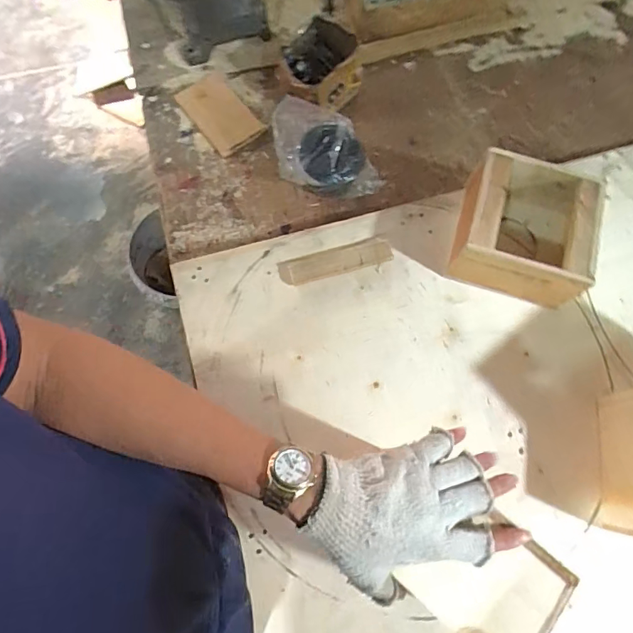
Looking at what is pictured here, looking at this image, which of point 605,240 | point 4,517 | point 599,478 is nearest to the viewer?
point 4,517

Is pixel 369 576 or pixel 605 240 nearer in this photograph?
pixel 369 576

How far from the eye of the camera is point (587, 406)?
588mm

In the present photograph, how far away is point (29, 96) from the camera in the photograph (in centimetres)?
167.4

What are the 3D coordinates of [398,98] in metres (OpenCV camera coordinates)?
(0.138, -0.367, 0.750)

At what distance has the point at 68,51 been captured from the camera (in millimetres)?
1708

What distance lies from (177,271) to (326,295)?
215 mm

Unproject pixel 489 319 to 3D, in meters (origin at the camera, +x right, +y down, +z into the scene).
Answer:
(0.239, 0.004, 0.619)

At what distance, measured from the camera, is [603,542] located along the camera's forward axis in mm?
542

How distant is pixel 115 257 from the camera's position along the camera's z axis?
4.769 ft

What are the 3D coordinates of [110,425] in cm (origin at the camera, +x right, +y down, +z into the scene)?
(-15.9, 8.5, 34.9)

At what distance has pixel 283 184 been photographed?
70.9 cm

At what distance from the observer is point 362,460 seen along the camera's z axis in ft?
1.203

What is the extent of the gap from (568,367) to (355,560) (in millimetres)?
426

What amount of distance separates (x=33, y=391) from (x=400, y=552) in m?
0.300

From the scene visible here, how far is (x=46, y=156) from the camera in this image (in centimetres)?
158.0

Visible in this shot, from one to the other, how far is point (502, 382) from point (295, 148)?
456mm

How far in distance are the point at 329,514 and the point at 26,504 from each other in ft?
0.634

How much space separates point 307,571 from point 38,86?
2.005 meters

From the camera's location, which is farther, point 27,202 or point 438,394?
point 27,202

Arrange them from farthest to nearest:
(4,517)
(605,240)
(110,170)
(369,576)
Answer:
(110,170) → (605,240) → (369,576) → (4,517)

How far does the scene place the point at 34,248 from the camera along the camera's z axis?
1.482m

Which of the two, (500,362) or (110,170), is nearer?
(500,362)
